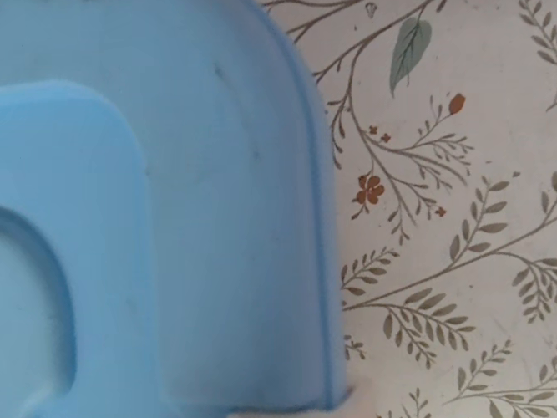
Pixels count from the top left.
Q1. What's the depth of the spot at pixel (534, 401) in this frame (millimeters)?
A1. 237

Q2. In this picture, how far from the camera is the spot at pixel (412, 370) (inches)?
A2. 9.9

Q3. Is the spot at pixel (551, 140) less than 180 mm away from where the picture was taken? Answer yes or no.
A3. no

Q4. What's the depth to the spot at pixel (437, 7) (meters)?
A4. 0.260

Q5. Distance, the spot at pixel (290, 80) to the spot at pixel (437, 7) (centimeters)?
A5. 19.8

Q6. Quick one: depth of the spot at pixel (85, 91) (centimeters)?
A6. 9.4

